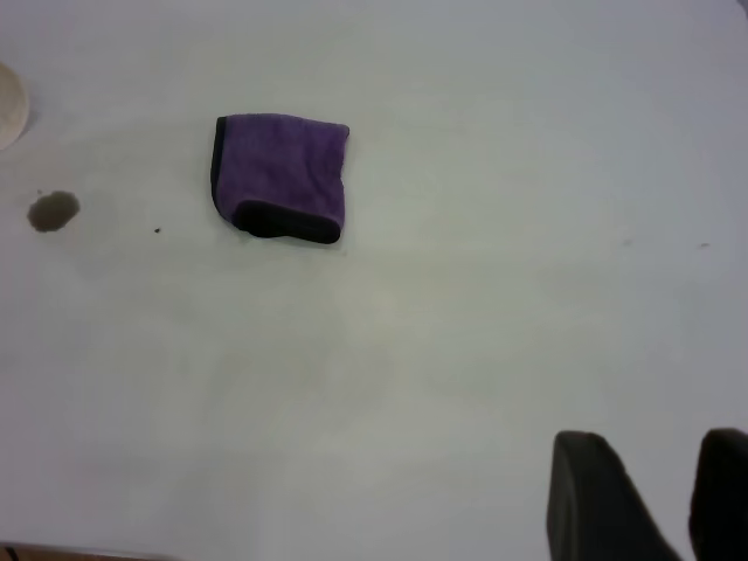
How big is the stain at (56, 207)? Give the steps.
True size ≈ 4.0 cm
Edge pixels: (33, 227), (73, 194)
Apparent size = √((73 - 33)² + (227 - 194)²) = 52 px
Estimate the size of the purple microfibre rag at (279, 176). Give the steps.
True size ≈ 10.7 cm
Edge pixels: (212, 170), (341, 182)
Apparent size = √((341 - 212)² + (182 - 170)²) = 130 px
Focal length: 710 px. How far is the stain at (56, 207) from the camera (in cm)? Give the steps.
Depth = focal length · true size / apparent size = 710 · 4.0 / 52 = 54.6 cm
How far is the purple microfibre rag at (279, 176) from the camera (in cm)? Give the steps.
Depth = focal length · true size / apparent size = 710 · 10.7 / 130 = 58.4 cm
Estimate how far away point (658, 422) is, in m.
0.486
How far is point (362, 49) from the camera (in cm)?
66.9
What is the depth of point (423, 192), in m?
0.585
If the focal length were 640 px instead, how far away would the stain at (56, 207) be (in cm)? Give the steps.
Depth = focal length · true size / apparent size = 640 · 4.0 / 52 = 49.2 cm
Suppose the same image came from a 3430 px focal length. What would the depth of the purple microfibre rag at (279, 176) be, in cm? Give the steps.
Depth = focal length · true size / apparent size = 3430 · 10.7 / 130 = 282.3 cm
